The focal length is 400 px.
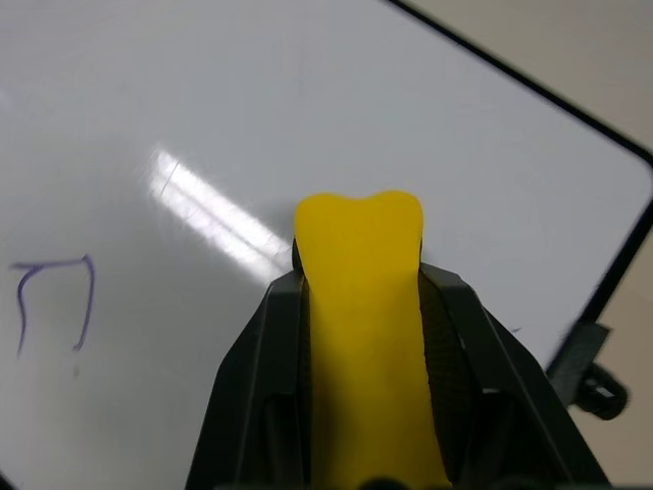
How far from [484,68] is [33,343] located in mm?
177

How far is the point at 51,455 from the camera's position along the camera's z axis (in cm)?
11.1

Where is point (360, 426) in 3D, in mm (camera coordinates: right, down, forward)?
(8, 37, 83)

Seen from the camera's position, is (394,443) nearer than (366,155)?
Yes

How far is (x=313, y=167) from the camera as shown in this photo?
13.6 centimetres

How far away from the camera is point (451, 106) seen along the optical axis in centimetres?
14.3

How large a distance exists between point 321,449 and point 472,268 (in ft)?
0.239

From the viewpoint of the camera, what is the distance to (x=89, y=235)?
0.425ft

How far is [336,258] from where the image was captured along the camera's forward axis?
0.096m

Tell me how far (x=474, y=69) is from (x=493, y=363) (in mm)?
120

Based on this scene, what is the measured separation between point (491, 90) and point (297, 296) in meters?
0.112

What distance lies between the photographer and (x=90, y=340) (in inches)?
4.76

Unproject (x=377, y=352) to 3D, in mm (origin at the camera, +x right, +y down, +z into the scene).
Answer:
(12, 24, 88)

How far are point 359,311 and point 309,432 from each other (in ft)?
0.095

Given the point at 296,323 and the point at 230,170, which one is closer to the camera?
the point at 296,323

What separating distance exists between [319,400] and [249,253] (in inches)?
2.28

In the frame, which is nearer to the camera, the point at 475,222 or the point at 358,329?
the point at 358,329

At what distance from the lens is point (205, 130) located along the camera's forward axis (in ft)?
0.454

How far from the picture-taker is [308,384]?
0.075m

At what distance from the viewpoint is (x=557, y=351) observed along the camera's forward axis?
118 millimetres

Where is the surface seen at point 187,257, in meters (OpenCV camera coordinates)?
(-0.043, 0.004, 0.128)
